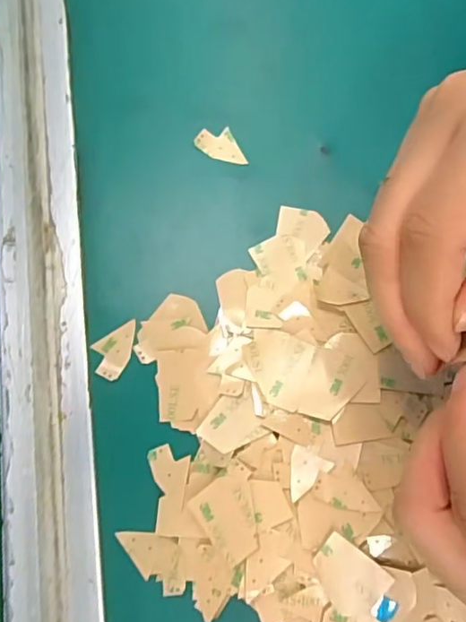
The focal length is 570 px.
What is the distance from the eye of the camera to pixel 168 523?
23.1cm

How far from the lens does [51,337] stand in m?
0.253

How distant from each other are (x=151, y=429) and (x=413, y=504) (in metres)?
0.115

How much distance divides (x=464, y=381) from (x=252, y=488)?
100 mm

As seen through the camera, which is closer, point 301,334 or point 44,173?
point 301,334

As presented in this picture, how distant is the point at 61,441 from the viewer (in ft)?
0.798

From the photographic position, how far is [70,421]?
24.6cm

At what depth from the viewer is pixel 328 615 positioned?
218 mm

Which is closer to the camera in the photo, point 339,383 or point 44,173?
point 339,383

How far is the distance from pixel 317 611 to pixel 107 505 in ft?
0.302

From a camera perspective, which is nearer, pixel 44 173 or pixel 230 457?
pixel 230 457

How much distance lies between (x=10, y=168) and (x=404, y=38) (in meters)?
0.207

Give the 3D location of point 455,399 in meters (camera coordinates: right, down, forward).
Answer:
(0.064, 0.025, 0.161)

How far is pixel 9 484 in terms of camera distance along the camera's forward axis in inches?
9.53

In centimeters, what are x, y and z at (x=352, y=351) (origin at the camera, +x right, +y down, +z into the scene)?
(5.1, 1.7, 23.7)

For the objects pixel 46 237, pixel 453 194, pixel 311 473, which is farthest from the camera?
pixel 46 237

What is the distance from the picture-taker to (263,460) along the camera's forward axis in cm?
22.9

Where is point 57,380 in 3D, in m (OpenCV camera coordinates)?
(-0.074, 0.030, 0.249)

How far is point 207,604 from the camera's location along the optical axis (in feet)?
0.729

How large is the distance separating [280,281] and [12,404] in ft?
0.415

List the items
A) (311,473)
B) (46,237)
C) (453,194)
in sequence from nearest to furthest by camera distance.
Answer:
(453,194)
(311,473)
(46,237)

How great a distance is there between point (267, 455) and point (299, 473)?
0.047 feet

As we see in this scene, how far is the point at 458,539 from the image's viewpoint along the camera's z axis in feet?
0.527
